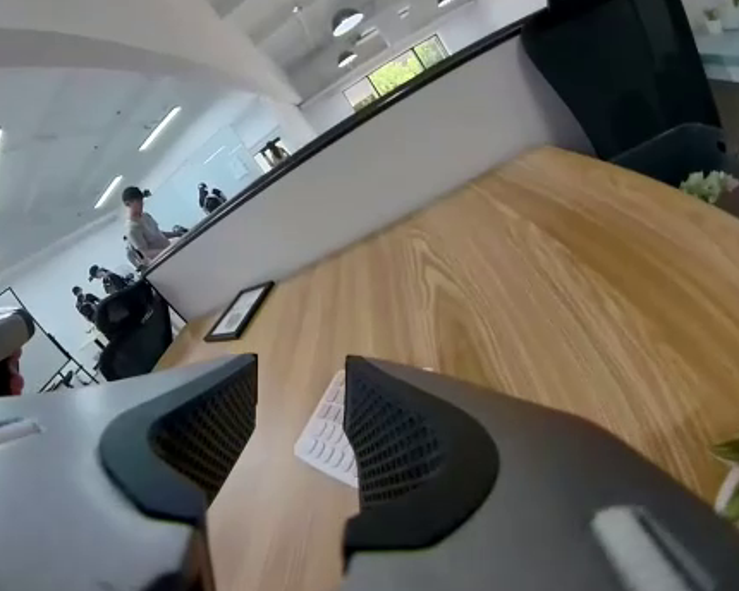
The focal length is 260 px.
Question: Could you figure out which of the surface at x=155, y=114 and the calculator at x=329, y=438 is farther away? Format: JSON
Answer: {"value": "surface at x=155, y=114"}

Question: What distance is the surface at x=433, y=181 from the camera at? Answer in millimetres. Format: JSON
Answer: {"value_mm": 583}

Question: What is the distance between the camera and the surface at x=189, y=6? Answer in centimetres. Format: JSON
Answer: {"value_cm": 134.0}

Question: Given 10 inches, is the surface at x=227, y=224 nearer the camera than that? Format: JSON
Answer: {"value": false}

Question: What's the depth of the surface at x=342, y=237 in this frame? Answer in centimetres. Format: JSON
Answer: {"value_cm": 65.6}

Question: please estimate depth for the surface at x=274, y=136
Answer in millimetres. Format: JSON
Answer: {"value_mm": 4199}

